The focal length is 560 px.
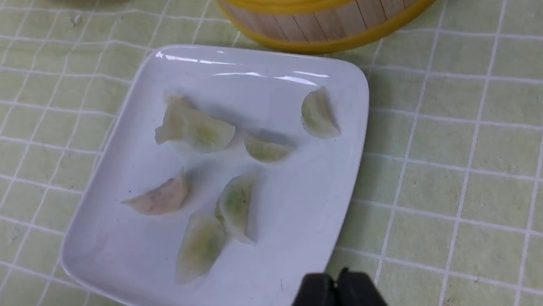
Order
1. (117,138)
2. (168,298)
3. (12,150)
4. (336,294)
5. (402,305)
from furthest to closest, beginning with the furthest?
(12,150), (117,138), (168,298), (402,305), (336,294)

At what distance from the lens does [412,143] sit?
429 millimetres

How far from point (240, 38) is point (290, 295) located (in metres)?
0.257

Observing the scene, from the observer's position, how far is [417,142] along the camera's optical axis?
428 mm

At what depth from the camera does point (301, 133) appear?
0.468 metres

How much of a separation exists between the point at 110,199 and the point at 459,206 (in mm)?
303

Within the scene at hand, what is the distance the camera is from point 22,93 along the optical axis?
63.9 cm

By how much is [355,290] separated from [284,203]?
0.345 meters

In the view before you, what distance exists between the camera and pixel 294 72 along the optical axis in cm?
49.2

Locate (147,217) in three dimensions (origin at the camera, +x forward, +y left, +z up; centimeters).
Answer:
(49.6, 10.6, -5.5)

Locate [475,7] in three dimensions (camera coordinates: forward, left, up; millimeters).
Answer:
(458, -167, 120)

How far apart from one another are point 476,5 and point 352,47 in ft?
0.352

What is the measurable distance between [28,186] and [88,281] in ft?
0.499

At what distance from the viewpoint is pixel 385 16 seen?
463mm

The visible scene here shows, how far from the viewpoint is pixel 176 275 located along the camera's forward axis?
45.3 cm

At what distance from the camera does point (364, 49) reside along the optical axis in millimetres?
484

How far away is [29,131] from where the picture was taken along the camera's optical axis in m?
0.609

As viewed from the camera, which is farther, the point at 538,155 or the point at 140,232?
the point at 140,232

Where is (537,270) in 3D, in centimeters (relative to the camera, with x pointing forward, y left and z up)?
(35.6, -17.3, -7.7)

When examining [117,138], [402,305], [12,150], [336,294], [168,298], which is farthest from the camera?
[12,150]

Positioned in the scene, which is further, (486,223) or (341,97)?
(341,97)

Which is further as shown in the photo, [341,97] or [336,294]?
[341,97]

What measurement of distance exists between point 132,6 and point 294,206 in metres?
0.317
